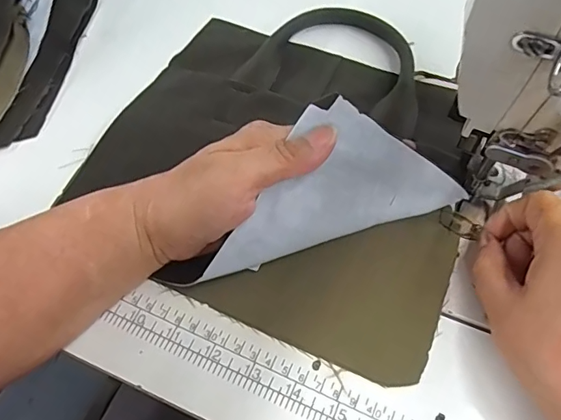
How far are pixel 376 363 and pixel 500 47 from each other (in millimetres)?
171

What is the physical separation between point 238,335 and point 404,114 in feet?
0.636

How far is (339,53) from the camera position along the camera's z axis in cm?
37.8

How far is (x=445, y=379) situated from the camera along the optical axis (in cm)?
25.7

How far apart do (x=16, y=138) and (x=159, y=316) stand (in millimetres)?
180

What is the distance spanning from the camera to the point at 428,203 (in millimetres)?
298

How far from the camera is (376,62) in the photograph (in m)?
0.374

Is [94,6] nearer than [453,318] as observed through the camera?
No

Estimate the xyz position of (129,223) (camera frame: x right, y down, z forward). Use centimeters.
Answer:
(-7.7, 0.7, 24.4)

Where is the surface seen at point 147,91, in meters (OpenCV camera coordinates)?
(-0.100, -0.089, 0.357)

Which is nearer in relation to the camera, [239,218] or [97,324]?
[239,218]

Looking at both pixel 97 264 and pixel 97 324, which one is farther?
pixel 97 324

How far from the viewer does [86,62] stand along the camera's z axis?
38.6 cm

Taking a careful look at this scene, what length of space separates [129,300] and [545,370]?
0.733 ft

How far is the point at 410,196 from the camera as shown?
0.945 ft

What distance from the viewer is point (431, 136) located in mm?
332

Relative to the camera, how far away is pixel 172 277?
0.940 feet

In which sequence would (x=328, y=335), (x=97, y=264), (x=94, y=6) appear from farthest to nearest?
(x=94, y=6) > (x=328, y=335) > (x=97, y=264)

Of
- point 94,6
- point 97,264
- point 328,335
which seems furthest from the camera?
point 94,6

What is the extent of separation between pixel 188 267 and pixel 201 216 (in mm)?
60

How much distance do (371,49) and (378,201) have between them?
15.7 cm

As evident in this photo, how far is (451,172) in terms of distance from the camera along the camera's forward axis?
30.5cm

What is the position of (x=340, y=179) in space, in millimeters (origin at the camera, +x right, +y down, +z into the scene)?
(34, -17, 269)
